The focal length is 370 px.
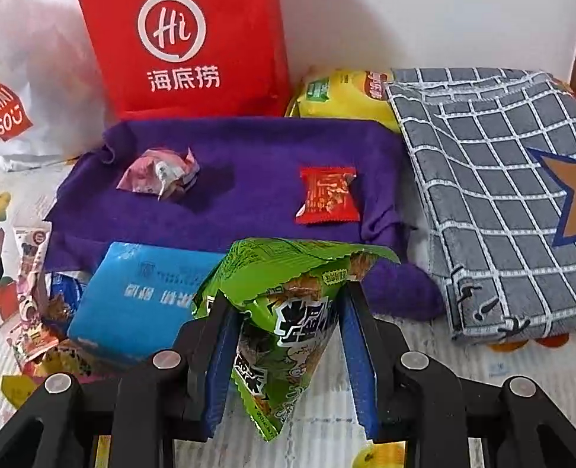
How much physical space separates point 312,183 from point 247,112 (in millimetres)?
134

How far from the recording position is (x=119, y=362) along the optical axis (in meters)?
0.214

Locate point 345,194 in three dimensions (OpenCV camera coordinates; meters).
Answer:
(0.052, -0.035, 0.325)

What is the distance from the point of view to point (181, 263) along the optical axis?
23.9 centimetres

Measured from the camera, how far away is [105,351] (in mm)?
209

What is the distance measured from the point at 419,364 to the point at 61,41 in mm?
531

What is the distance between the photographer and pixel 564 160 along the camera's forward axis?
12.33 inches

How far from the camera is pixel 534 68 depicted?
424mm

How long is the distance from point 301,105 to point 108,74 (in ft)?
0.818

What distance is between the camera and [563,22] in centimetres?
35.8

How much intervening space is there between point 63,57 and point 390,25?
44.6 centimetres

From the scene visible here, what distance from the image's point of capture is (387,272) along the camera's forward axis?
0.826ft

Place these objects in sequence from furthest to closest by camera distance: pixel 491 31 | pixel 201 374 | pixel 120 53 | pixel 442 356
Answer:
pixel 491 31
pixel 120 53
pixel 442 356
pixel 201 374

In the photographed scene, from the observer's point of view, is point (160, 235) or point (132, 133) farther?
point (132, 133)

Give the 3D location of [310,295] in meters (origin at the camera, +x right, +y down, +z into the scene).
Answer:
(0.007, 0.018, 0.109)

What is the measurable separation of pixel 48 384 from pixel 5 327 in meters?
0.308

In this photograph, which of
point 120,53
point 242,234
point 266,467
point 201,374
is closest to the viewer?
point 201,374

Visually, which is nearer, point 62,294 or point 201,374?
point 201,374

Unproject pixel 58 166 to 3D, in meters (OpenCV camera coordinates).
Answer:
(-0.333, -0.090, 0.446)

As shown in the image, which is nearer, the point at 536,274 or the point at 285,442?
the point at 285,442

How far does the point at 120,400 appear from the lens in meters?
0.065

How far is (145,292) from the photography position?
0.738 ft
